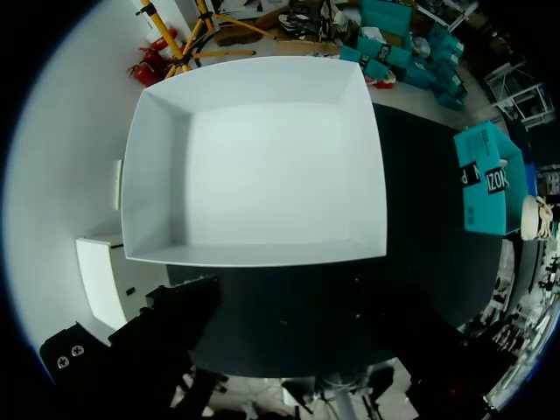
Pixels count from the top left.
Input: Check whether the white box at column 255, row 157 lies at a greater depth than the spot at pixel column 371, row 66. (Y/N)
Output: N.
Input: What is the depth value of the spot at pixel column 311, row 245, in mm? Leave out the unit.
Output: 321
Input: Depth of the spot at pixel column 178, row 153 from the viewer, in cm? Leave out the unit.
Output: 34.2
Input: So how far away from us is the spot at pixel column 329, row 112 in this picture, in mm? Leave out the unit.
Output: 340
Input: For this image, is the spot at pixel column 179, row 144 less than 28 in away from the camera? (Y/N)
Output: Y.
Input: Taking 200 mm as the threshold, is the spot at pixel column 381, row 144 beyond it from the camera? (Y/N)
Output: Y.
